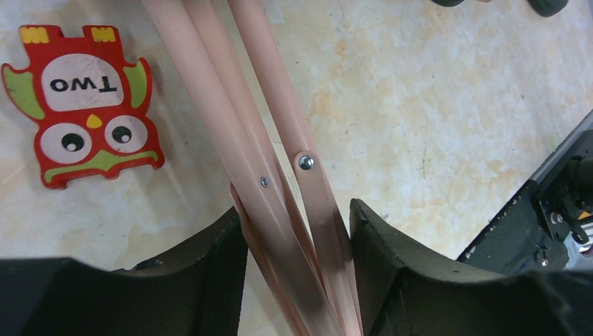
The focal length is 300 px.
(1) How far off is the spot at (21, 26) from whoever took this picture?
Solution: Roughly 4.9 in
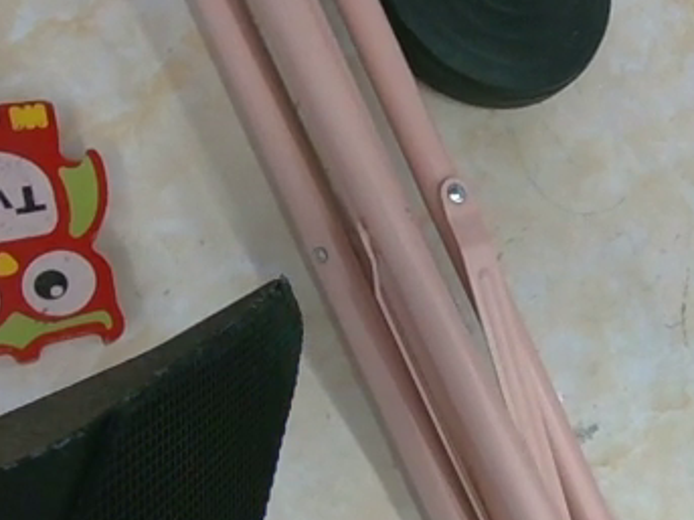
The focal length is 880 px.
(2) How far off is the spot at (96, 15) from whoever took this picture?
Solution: Roughly 11.5 in
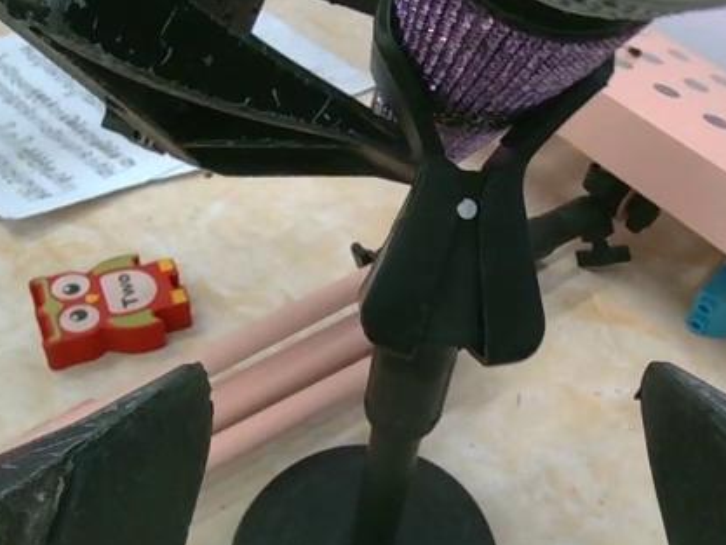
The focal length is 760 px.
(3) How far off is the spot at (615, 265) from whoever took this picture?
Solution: Roughly 18.4 in
